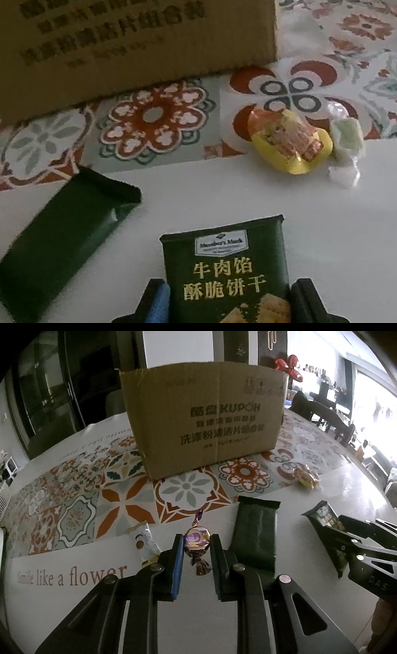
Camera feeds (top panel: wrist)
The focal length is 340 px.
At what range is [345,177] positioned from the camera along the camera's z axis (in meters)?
0.158

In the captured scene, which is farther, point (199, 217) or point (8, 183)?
point (8, 183)

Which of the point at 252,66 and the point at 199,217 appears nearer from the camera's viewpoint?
the point at 199,217

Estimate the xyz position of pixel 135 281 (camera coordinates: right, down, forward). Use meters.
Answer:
(-0.029, 0.053, 0.147)

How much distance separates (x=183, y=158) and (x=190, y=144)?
11mm

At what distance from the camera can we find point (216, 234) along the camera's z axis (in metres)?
0.130

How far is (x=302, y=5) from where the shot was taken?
31.6 cm

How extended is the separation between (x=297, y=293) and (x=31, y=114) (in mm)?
242

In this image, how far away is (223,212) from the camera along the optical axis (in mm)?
163

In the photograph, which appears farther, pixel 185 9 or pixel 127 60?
pixel 127 60

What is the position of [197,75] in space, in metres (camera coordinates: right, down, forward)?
(-0.002, -0.063, 0.249)

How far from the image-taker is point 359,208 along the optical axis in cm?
14.8

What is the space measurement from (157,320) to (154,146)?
0.125 meters

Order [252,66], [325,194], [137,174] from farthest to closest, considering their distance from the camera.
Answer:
[252,66] → [137,174] → [325,194]

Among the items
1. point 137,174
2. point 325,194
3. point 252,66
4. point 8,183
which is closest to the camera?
point 325,194

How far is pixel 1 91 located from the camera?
235 mm

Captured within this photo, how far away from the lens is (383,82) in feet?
0.684

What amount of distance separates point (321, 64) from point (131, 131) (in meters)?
0.142

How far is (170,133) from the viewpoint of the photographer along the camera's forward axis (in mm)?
210

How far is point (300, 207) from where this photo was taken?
155mm

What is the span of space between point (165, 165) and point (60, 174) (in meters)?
0.072

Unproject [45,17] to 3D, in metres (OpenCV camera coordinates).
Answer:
(-0.102, -0.096, 0.198)

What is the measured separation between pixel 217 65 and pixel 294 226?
0.134 m
